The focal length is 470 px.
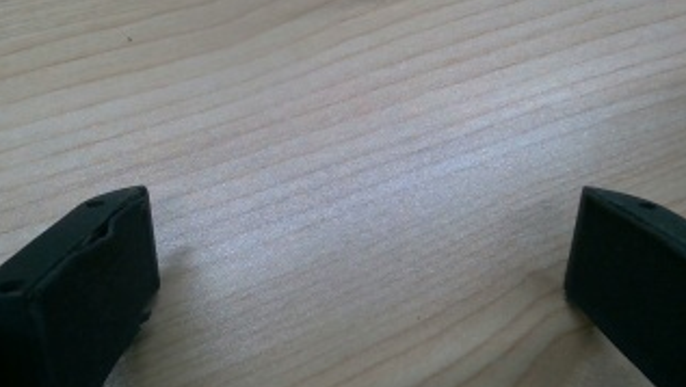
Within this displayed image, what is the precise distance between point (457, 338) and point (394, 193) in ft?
0.113

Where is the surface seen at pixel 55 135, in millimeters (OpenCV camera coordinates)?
(-72, -15, 113)

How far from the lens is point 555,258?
10.6 centimetres

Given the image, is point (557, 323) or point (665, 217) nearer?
point (665, 217)

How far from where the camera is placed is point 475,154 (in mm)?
117

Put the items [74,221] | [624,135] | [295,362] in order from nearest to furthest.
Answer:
[74,221] < [295,362] < [624,135]

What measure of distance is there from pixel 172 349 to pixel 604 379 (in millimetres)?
86

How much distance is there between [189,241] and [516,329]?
0.235 ft

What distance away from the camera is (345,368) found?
93 mm

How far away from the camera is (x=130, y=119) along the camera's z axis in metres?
0.116

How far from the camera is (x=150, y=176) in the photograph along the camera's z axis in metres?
0.109

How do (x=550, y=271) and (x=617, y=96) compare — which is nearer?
(x=550, y=271)

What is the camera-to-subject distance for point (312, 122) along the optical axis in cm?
11.9

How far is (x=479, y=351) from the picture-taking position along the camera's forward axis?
9.6 cm

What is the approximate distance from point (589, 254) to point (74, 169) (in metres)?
0.111

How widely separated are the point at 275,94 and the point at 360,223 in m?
0.042

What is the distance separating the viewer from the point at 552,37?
0.135 meters

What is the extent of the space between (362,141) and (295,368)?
55mm

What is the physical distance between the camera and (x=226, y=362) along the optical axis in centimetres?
9.2

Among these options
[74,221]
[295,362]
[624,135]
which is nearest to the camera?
[74,221]

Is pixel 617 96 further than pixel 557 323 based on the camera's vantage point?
Yes

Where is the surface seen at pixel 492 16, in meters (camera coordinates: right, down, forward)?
(0.043, -0.052, 0.138)

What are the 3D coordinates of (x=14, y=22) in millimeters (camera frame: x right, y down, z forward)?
(-95, -49, 128)
